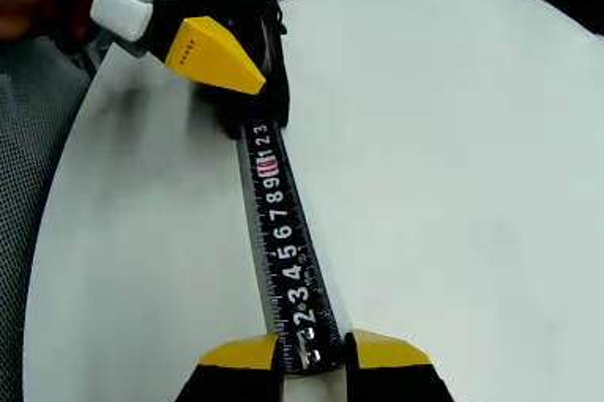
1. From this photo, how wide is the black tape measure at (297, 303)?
2.4 centimetres
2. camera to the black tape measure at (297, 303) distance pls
12.4 centimetres
